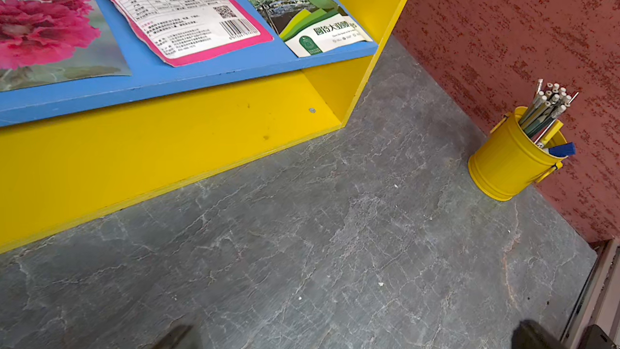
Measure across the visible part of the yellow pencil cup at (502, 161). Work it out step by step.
True size ≈ 11.0 cm
Edges: (475, 182), (532, 141)
Size in the image = √((532 − 475)² + (182 − 141)²) = 70 px
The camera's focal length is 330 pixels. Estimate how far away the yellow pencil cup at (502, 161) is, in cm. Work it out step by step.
Distance = focal length × true size ÷ size in the image = 330 × 11.0 ÷ 70 = 51.9 cm
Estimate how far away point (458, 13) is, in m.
0.670
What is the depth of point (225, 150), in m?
0.385
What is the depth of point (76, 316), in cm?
25.6
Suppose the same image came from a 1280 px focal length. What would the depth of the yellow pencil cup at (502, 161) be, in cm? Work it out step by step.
Distance = focal length × true size ÷ size in the image = 1280 × 11.0 ÷ 70 = 201.1 cm
